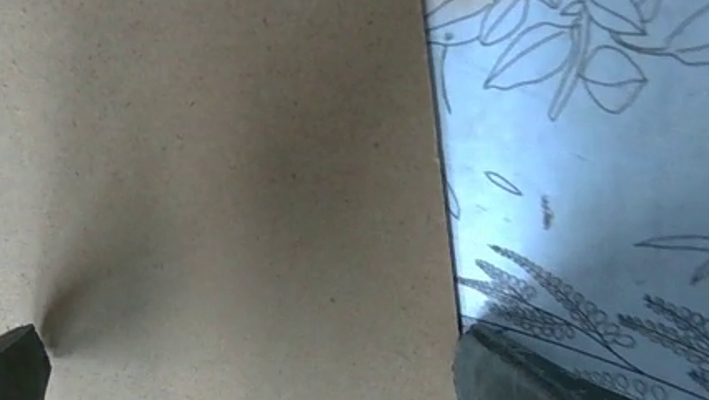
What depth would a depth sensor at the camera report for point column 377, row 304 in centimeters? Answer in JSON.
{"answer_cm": 14.4}

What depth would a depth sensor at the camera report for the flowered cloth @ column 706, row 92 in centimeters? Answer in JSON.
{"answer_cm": 10.4}

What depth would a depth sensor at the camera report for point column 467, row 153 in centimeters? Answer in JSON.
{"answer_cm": 13.5}

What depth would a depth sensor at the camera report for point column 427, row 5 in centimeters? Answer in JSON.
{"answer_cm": 12.8}

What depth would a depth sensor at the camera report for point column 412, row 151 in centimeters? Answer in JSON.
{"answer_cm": 13.7}

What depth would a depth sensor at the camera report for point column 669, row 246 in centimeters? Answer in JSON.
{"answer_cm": 11.6}

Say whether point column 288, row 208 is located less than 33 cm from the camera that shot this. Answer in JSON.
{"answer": true}

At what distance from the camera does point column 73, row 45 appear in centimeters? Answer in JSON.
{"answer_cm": 12.6}

